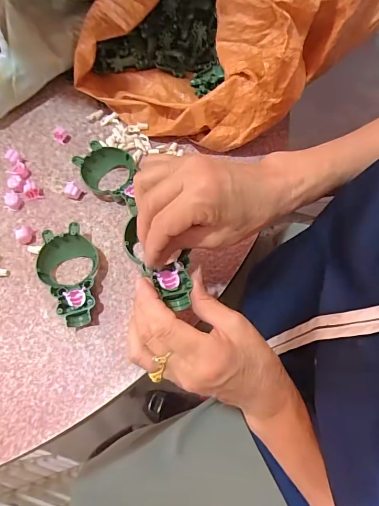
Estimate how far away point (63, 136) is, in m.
0.43
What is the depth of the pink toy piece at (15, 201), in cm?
40.2
